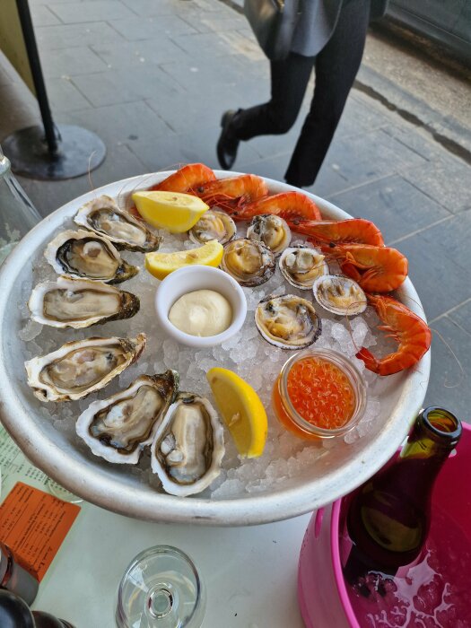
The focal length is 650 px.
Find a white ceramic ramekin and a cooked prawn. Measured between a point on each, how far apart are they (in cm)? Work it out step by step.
White ceramic ramekin: at (192, 284), depth ~ 54.1 cm
Cooked prawn: at (280, 207), depth ~ 62.9 cm
Offset in the image plane ~ 11.1 cm
Depth offset = 62.9 - 54.1 = 8.8 cm
Straight-line distance = sqrt(offset in the image plane**2 + depth offset**2) = sqrt(11.1**2 + 8.8**2) = 14.2 cm
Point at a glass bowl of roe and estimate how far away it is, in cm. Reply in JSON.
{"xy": [319, 394], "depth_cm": 48.6}
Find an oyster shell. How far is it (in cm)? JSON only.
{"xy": [82, 367], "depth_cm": 50.2}
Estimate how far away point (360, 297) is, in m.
0.57
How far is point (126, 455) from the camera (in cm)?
45.1
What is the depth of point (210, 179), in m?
0.63
